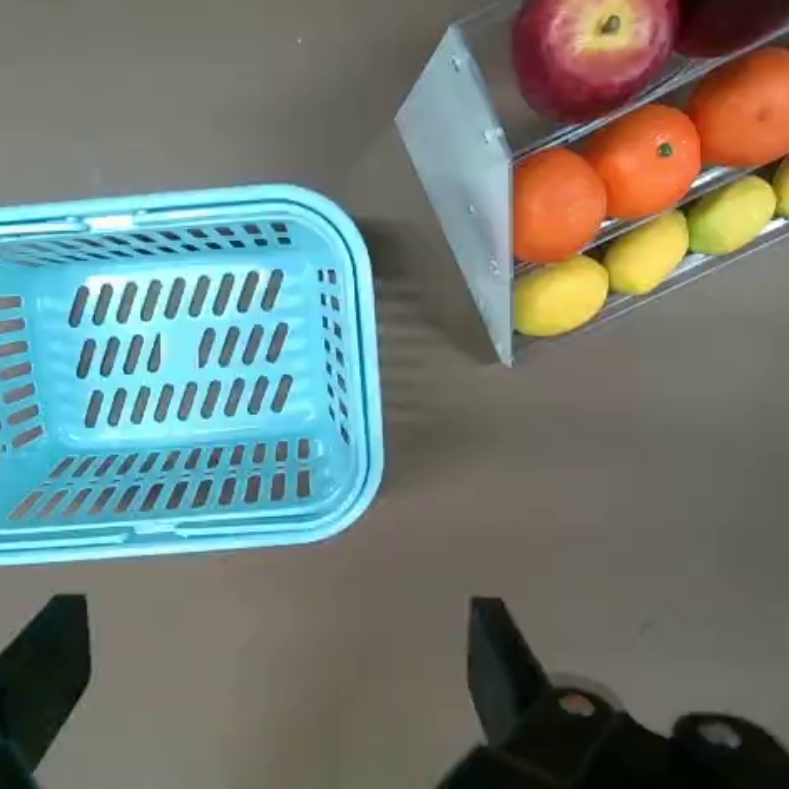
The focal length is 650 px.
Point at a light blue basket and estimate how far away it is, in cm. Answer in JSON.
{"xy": [116, 378], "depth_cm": 59.5}
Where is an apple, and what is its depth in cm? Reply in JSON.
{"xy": [590, 45], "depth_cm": 30.9}
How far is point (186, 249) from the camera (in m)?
0.532
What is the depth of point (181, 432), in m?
0.603
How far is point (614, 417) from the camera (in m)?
0.607
